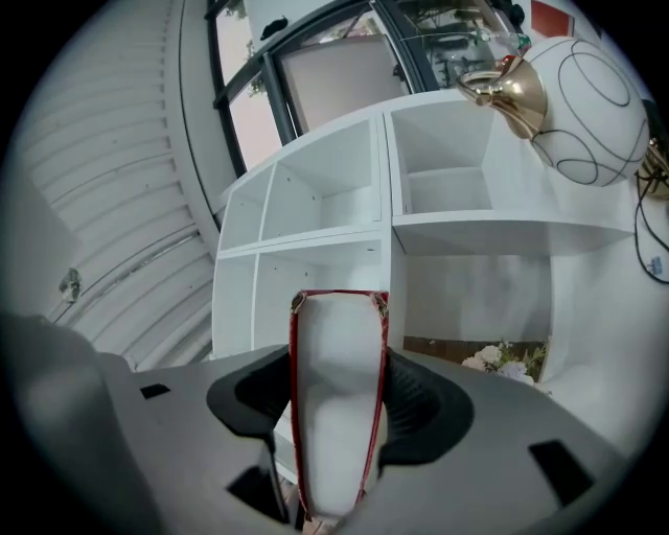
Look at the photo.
Depth estimate for pixel [272, 312], please. (Unit: inches)
16.3 inches from the camera.
Checking: how far is pixel [441, 252] from my camera right now in inches?
Roughly 13.2 inches.
Pick the nearer of pixel [457, 143] and pixel [325, 401].
That's pixel [325, 401].
How far is pixel [340, 157] from where the picture was taken in inches?
It's roughly 16.4 inches from the lens.
